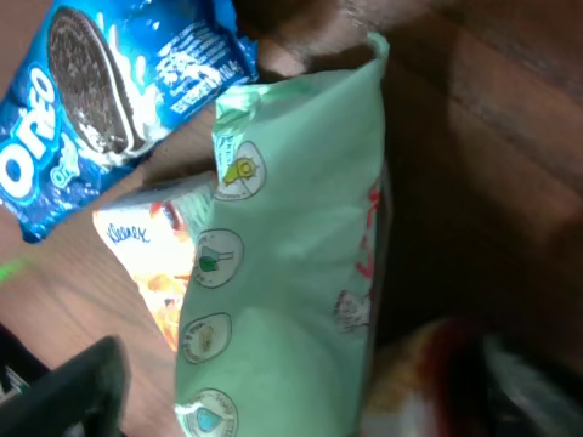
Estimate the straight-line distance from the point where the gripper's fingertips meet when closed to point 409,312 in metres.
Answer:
0.057

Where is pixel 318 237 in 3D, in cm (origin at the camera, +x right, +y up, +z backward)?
(0.6, -0.4, -8.5)

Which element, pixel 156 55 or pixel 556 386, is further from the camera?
pixel 156 55

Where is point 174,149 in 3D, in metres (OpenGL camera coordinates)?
(-0.046, 0.027, -0.153)

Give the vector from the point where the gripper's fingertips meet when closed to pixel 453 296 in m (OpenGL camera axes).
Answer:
(0.052, 0.010, -0.027)

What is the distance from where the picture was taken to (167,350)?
24.0cm

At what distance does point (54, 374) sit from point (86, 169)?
110 millimetres

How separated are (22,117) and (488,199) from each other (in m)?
0.174

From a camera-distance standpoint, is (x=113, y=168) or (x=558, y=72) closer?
(x=558, y=72)

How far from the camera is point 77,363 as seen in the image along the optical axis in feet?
0.233

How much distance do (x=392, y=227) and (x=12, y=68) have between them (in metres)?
0.185

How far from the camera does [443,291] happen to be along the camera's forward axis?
12.3cm

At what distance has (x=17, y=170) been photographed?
17.7 centimetres

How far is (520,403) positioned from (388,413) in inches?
1.14

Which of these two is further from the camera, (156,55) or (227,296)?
(156,55)

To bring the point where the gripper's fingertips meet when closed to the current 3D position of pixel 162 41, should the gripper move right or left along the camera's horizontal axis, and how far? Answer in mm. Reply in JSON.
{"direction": "left", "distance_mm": 33}

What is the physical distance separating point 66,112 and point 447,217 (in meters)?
0.133

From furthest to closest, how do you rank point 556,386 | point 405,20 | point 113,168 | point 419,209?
point 113,168 > point 419,209 > point 405,20 > point 556,386

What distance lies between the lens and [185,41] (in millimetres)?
104

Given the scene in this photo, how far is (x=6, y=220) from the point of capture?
0.262 m

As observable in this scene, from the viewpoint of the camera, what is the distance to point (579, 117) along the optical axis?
0.085 meters

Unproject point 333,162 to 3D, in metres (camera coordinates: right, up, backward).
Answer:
(0.009, 0.012, -0.085)

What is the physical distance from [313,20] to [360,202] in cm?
5.2

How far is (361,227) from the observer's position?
0.086 m

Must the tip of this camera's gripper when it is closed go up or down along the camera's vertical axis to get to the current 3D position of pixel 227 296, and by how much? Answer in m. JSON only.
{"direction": "up", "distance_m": 0.018}

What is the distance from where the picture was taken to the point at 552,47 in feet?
0.269

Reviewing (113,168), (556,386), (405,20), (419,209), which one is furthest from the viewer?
(113,168)
